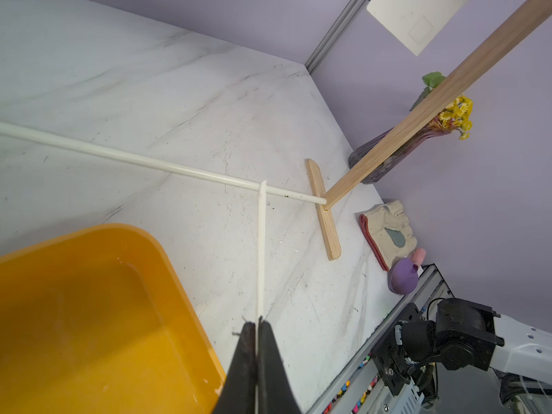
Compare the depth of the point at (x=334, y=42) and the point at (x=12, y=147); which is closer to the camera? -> The point at (x=12, y=147).
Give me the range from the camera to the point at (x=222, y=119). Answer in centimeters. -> 45.7cm.
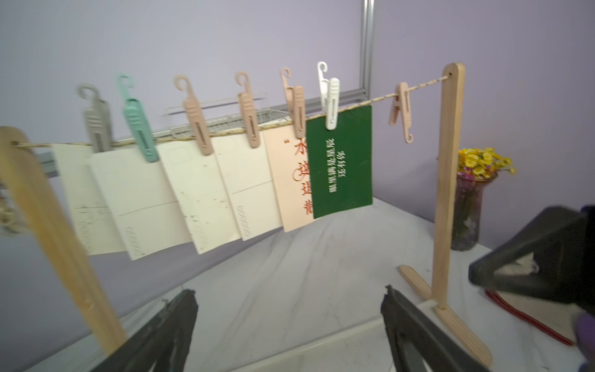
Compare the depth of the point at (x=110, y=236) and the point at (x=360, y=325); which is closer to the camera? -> The point at (x=110, y=236).
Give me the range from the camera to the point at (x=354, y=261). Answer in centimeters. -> 60.4cm.
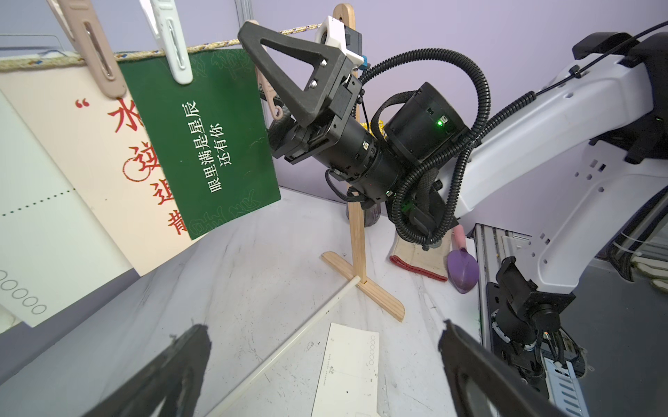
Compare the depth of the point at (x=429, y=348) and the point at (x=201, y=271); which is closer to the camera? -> The point at (x=429, y=348).
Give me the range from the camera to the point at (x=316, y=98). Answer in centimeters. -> 18.5cm.
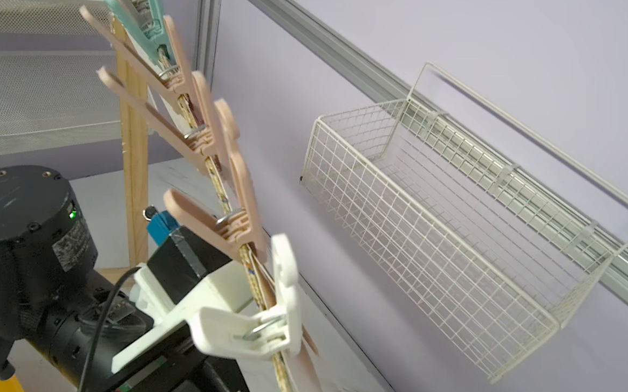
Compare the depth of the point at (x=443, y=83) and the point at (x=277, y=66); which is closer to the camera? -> The point at (x=443, y=83).
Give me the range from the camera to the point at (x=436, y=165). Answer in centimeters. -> 45.9cm.
